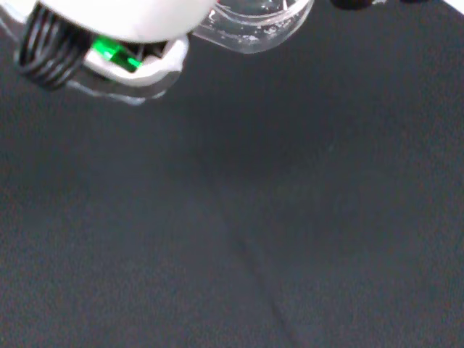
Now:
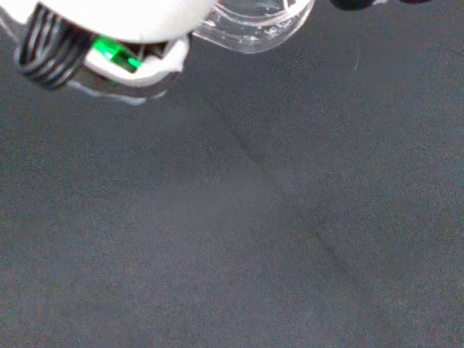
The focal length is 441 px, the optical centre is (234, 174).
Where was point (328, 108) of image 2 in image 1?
[301, 188]
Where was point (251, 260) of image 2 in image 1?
[216, 320]
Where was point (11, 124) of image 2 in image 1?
[40, 175]
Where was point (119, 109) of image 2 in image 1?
[129, 170]
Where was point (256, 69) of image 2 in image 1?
[247, 144]
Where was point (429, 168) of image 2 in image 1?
[372, 254]
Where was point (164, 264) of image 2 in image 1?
[148, 315]
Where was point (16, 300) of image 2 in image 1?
[33, 332]
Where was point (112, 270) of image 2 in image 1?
[107, 316]
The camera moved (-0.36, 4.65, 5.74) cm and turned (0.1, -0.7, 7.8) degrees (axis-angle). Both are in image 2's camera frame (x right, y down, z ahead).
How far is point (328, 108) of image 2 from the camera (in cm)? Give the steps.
In image 1: (301, 188)
Lens distortion: small
Corrected for the turn = (301, 188) rotated by (-0.1, 0.7, -7.8) degrees = (308, 179)
Disparity in y = 179 - 108 = 71 px
Pixels from centre = 179 - 174 = 5 px
Depth = (focal length * move down - pixels from centre * move ahead) / disparity = (441 * 4.65 - 5 * 5.74) / 71 = (2050.65 - 28.7) / 71 = 2021.95 / 71 = 28.5 cm
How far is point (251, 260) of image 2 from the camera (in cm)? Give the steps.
In image 1: (216, 320)
Lens distortion: small
Corrected for the turn = (216, 320) rotated by (-0.1, 0.7, -7.8) degrees = (241, 322)
Disparity in y = 322 - 260 = 62 px
Pixels from centre = 322 - 174 = 148 px
Depth = (focal length * move down - pixels from centre * move ahead) / disparity = (441 * 4.65 - 148 * 5.74) / 62 = (2050.65 - 849.52) / 62 = 1201.13 / 62 = 19.4 cm
